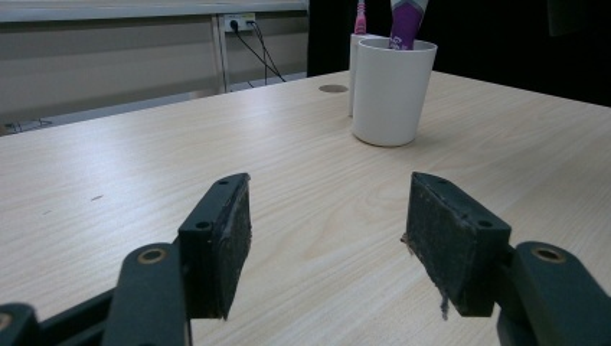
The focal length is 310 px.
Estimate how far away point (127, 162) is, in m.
0.296
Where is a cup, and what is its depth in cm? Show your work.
Pixel: (394, 71)
Edge pixels: (388, 146), (396, 50)
Size in pixels = √((396 − 388)² + (146 − 50)²) = 96 px
Actual size ≈ 9.3 cm
Distance = focal length × actual size / size in pixels = 310 × 9.3 / 96 = 30.0 cm
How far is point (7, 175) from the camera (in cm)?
27.5
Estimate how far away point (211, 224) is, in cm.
7.1
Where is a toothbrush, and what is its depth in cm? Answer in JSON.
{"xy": [362, 22], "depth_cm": 35.1}
